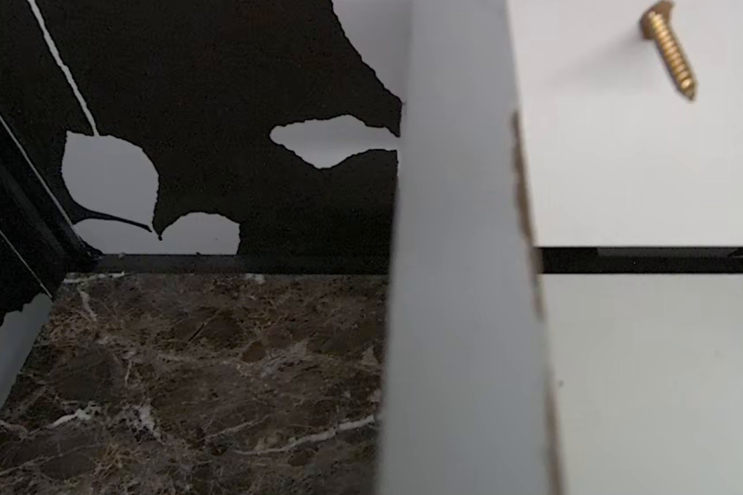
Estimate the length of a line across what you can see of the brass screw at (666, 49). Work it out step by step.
True size ~ 1.6 cm
Edge pixels: (653, 4), (680, 95)
Size in the image = sqrt((680 - 653)**2 + (95 - 4)**2) = 95 px
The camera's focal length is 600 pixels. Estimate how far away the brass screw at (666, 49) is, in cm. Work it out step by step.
Depth = focal length * true size / size in the image = 600 * 1.6 / 95 = 10.1 cm
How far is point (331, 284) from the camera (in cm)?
48.4
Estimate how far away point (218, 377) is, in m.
0.429
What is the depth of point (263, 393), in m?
0.422
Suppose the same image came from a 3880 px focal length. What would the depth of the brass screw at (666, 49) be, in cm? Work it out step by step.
Depth = focal length * true size / size in the image = 3880 * 1.6 / 95 = 65.3 cm
